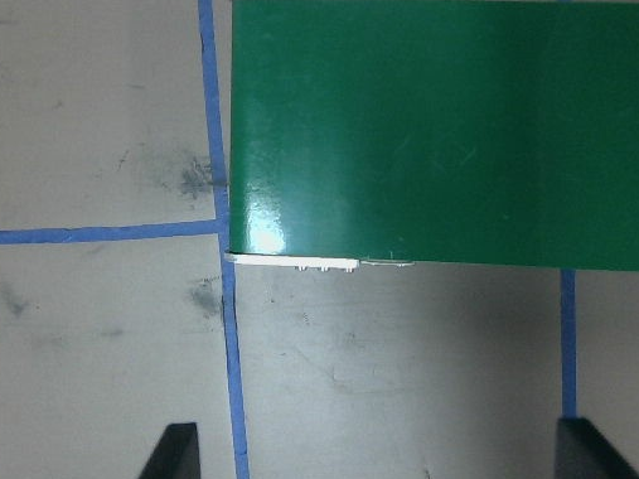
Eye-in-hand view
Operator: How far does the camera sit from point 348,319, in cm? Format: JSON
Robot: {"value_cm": 42.7}
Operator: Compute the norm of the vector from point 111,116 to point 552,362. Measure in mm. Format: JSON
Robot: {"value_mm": 364}
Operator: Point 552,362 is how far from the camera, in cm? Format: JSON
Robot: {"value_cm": 41.8}
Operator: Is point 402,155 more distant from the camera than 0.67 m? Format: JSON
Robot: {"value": false}
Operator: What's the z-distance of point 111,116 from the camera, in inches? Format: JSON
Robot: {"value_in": 16.6}
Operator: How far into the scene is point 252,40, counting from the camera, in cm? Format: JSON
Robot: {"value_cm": 33.8}
